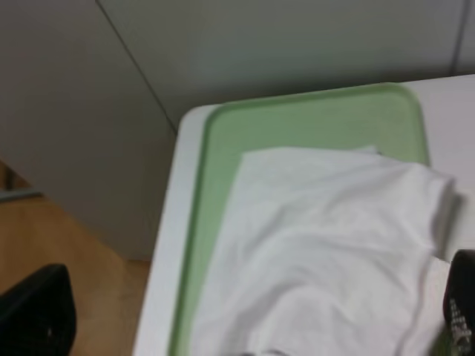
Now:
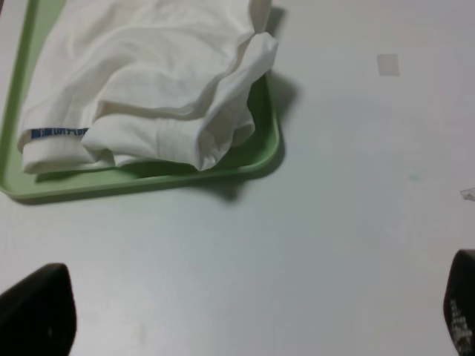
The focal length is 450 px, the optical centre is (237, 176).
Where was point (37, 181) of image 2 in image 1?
out of view
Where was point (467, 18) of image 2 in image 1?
out of view
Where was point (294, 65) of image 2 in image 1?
out of view
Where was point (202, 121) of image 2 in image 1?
out of view
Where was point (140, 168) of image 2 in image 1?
out of view
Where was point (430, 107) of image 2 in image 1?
out of view
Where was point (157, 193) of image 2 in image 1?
out of view
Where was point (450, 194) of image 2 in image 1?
out of view
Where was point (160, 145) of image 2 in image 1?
out of view
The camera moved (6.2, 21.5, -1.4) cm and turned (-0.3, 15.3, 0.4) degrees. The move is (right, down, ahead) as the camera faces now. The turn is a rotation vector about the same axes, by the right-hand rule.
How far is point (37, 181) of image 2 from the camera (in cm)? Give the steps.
Match in image 1: out of view, so can't triangulate
Estimated depth ≈ 42.1 cm
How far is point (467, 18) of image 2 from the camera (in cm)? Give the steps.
Match in image 1: out of view, so can't triangulate
Estimated depth ≈ 49.5 cm
